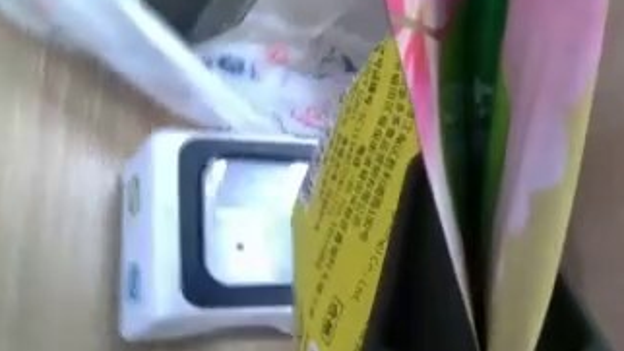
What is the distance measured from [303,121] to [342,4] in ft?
0.356

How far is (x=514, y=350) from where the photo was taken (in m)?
0.067

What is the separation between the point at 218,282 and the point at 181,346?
63 millimetres

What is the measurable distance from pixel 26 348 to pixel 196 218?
9.3 cm

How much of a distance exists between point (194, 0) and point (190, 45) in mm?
34

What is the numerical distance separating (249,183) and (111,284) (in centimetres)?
8.3

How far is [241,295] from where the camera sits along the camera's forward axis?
27.8 centimetres

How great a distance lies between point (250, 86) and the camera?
386 millimetres

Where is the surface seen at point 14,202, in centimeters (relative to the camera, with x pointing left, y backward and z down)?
(13.7, -31.4, 1.3)

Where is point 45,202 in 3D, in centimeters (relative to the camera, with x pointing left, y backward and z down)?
(12.6, -32.0, 1.3)

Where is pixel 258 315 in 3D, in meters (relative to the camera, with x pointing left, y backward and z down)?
(0.023, -0.281, 0.061)

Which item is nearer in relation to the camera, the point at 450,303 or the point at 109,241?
the point at 450,303

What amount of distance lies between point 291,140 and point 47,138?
0.395 ft

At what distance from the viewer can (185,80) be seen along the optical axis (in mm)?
347

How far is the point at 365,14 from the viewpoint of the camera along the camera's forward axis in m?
0.439

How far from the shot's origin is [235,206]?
298mm

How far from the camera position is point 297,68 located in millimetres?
417

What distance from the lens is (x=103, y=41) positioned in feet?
1.033

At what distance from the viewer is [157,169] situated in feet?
0.950

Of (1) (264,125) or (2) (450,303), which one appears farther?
(1) (264,125)
